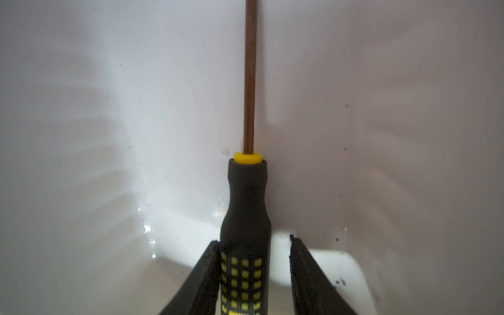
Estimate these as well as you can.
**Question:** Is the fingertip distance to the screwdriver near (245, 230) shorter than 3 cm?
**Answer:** yes

